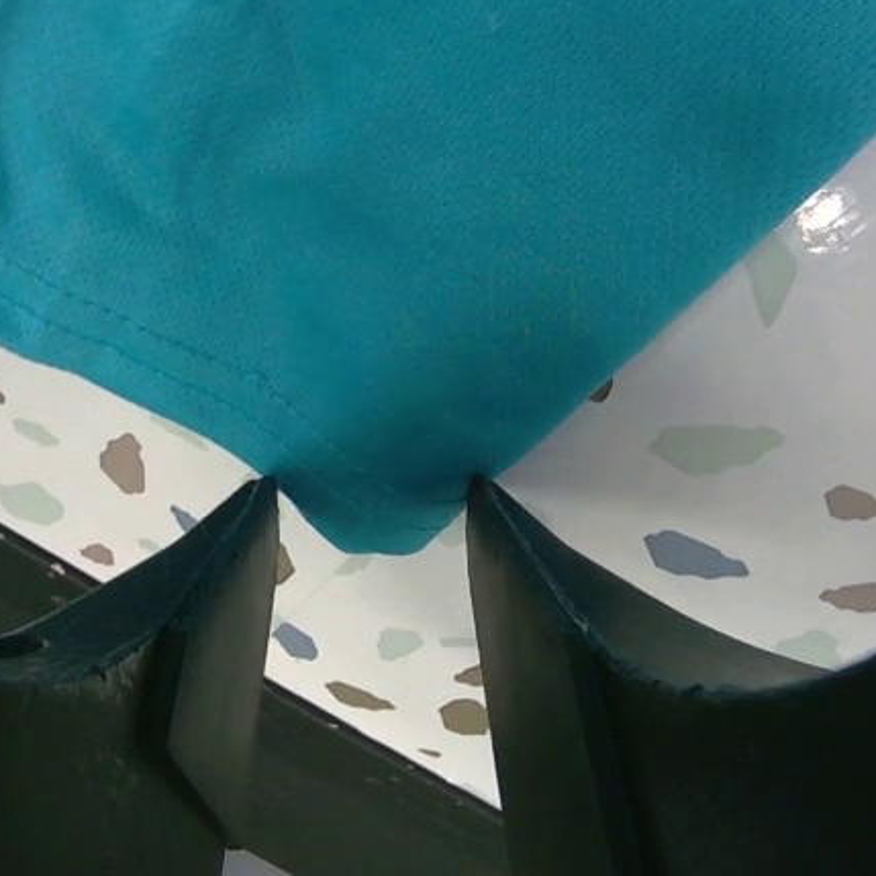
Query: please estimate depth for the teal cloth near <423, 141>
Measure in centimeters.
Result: The camera is 11.2 centimeters from the teal cloth near <423, 141>.
